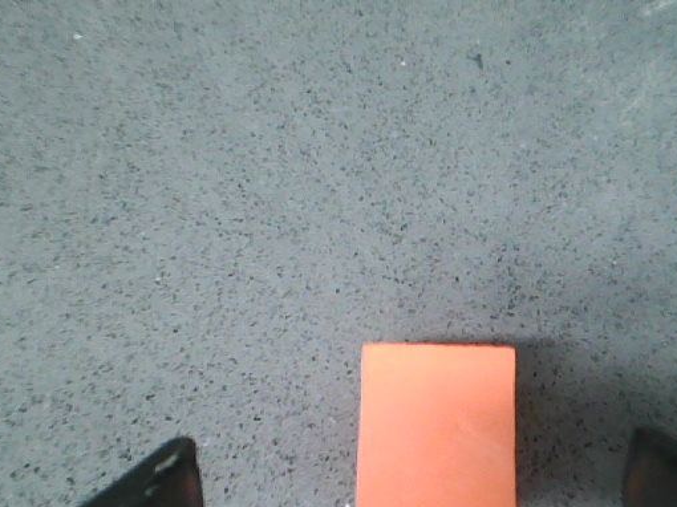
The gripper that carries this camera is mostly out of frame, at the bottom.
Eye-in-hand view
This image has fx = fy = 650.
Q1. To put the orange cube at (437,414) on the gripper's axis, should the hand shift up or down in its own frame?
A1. down

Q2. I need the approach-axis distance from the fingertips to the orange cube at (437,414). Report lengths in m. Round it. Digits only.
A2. 0.12

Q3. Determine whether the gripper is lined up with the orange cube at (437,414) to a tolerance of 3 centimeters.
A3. no

